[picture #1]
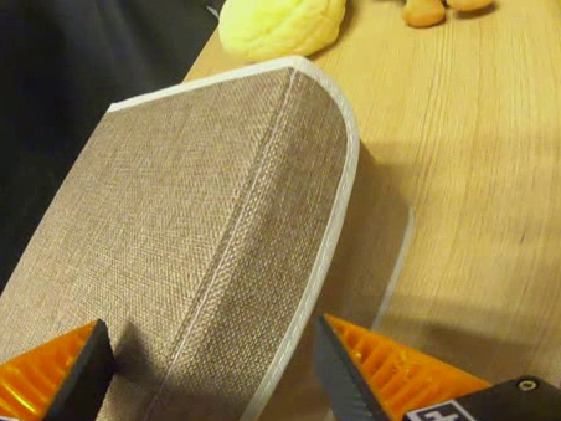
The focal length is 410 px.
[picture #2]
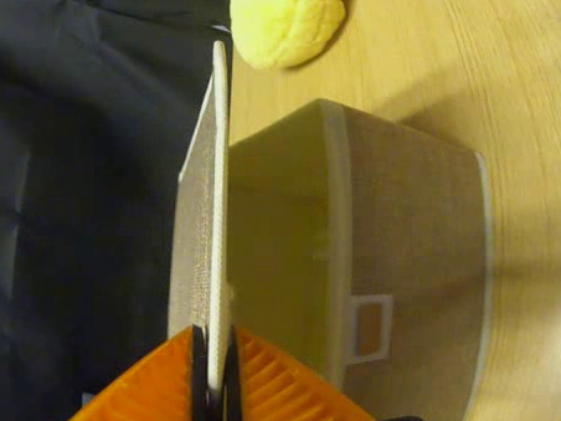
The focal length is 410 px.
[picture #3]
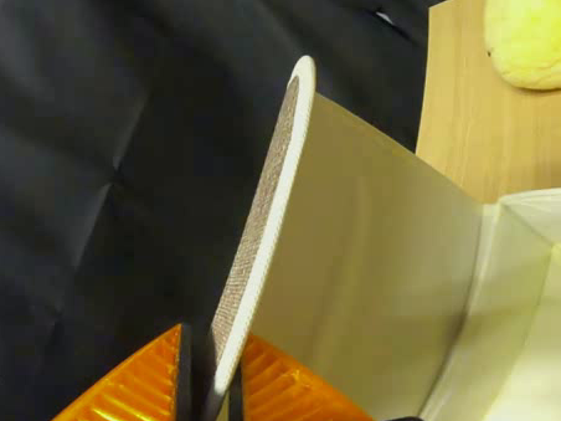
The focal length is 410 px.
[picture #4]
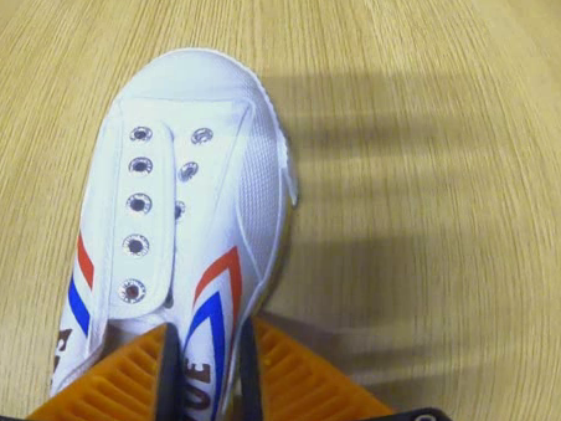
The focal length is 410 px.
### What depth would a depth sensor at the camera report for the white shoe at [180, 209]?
14cm.

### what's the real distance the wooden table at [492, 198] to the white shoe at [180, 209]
15cm.

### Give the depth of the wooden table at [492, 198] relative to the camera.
19cm.

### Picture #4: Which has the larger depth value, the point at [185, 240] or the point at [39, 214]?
The point at [39, 214].

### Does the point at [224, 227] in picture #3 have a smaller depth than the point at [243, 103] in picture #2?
No.

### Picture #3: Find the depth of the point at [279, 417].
9cm.

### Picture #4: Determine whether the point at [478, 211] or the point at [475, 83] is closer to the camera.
The point at [478, 211].

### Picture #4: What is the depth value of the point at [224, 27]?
23cm.

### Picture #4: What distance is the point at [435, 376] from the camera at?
16cm.

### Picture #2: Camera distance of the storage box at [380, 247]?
20cm.

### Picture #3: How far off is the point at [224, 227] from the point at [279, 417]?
75cm.

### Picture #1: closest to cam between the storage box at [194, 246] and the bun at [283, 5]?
The storage box.

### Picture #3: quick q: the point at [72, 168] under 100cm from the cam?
Yes.

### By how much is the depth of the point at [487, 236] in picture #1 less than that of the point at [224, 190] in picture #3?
57cm.

